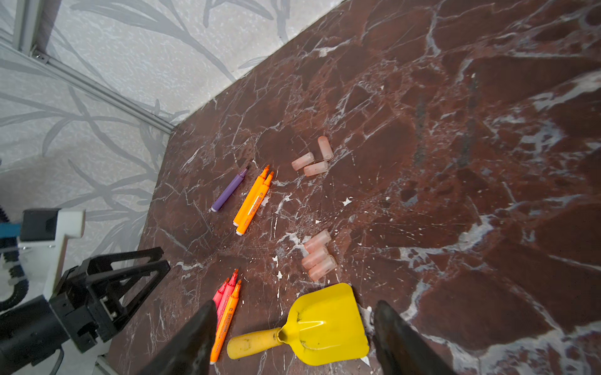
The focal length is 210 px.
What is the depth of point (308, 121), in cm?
37.8
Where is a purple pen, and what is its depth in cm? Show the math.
Position in the image: (241, 175)
Edge pixels: (212, 211), (247, 167)
Size in the image = √((247 - 212)² + (211 - 167)²) = 56 px
Physical size ≈ 11.8 cm
Distance = focal length × physical size / size in the image = 210 × 11.8 / 56 = 44.2 cm
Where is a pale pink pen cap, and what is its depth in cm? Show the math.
Position in the image: (320, 254)
Edge pixels: (303, 266), (327, 249)
Size in the image = √((327 - 303)² + (266 - 249)²) = 29 px
Physical size ≈ 3.8 cm
Distance = focal length × physical size / size in the image = 210 × 3.8 / 29 = 27.5 cm
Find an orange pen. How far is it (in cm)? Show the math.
Position in the image: (238, 219)
Edge pixels: (235, 226), (267, 165)
Size in the image = √((267 - 235)² + (226 - 165)²) = 69 px
Physical size ≈ 12.1 cm
Distance = focal length × physical size / size in the image = 210 × 12.1 / 69 = 36.8 cm
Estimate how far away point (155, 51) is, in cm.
58.6
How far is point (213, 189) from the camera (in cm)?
50.4
